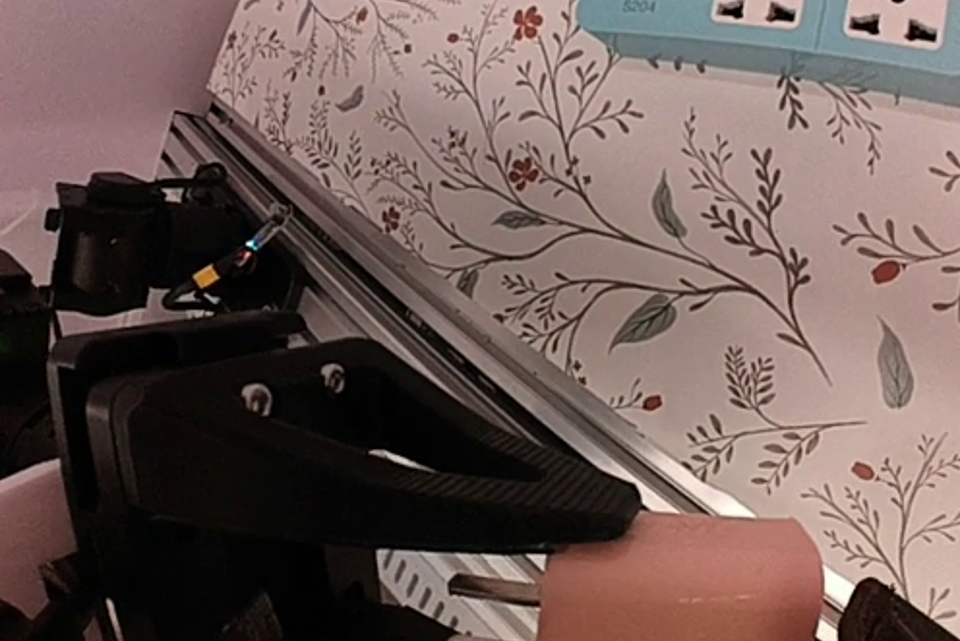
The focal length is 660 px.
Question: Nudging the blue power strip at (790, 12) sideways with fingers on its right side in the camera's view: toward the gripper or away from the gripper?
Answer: toward the gripper

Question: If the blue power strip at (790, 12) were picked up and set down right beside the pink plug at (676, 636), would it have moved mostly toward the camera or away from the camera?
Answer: toward the camera

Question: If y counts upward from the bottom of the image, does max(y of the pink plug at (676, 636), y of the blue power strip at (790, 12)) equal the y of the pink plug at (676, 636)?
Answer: no

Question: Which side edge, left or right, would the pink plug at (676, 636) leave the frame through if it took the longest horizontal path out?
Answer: left

